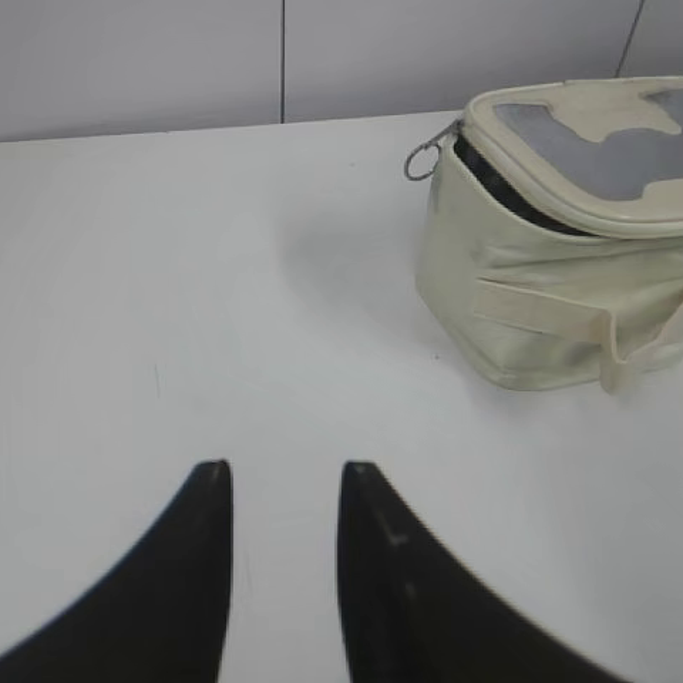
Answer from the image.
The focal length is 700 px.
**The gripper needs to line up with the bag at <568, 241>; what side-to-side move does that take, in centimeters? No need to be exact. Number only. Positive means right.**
15

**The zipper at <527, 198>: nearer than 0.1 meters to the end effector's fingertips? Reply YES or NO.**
NO

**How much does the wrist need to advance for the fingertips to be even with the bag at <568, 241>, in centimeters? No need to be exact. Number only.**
25

